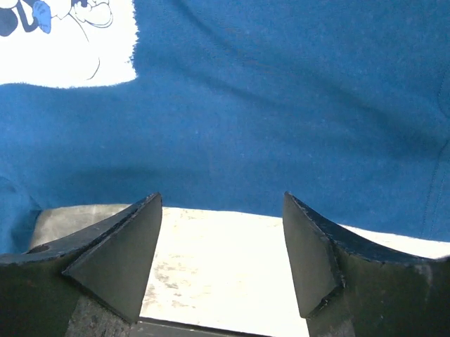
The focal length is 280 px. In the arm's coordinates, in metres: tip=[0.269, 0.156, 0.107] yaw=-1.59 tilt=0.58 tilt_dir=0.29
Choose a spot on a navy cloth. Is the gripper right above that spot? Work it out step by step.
Navy cloth: pixel (316, 100)
Going straight down, the gripper lands at: (248, 152)
Gap right in the image ≈ 0.053 m
Gap up in the image ≈ 0.046 m
Image right, in the arm's axes = (cos(yaw), sin(yaw)) = (cos(-1.59), sin(-1.59)) = (-0.019, -1.000)
Image up, in the arm's axes = (-sin(yaw), cos(yaw)) = (1.000, -0.019)
Move = gap right × image right + gap up × image up = 0.053 × (-0.019, -1.000) + 0.046 × (1.000, -0.019) = (0.045, -0.054) m
Goal = tip + move = (0.269, 0.156) + (0.045, -0.054) = (0.314, 0.102) m
Length of the move = √(0.045² + (-0.054)²) = 0.070 m
Lined up (within 0.02 m)? 0.070 ≥ 0.02, so no
